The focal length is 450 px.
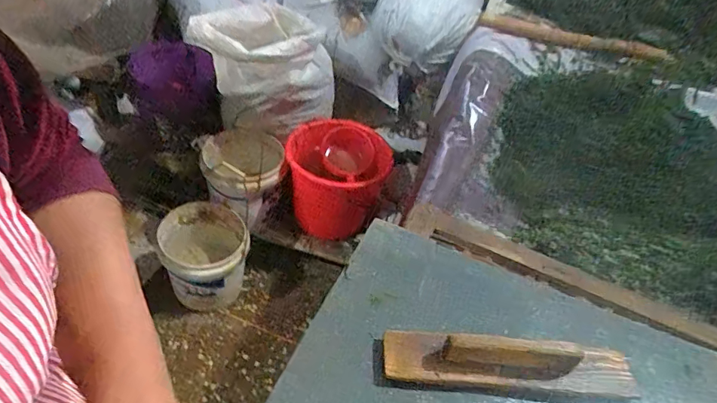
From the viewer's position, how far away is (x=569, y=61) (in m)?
1.349

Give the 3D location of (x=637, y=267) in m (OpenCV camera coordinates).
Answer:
(0.433, 0.106, 0.747)

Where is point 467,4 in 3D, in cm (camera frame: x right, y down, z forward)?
(33.2, -60.9, 148.3)

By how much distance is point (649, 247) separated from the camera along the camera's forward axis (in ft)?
2.561

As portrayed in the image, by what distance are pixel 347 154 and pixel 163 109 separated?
721 mm

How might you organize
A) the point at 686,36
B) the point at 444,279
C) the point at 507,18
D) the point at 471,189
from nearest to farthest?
the point at 444,279
the point at 471,189
the point at 507,18
the point at 686,36

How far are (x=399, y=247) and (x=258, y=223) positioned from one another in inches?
44.12

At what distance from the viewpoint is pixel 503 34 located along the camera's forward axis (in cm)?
134.3

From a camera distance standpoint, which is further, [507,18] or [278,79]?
[507,18]

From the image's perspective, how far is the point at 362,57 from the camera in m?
1.629

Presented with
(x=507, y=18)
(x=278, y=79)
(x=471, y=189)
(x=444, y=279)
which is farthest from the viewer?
(x=507, y=18)

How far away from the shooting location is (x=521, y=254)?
0.583 metres

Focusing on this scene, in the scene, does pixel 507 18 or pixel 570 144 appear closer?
pixel 570 144

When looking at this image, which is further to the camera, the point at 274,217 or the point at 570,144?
the point at 274,217

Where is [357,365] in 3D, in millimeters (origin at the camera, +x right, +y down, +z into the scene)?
(-1, 158, 431)

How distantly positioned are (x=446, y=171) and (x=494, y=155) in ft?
0.486

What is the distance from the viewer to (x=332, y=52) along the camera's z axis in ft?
5.666

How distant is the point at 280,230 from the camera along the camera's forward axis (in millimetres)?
1592

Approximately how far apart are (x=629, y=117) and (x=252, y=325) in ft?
3.929

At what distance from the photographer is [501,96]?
1087 mm

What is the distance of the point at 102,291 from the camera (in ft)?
0.817

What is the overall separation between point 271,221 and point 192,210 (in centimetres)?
27.2

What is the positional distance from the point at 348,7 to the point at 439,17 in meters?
0.315
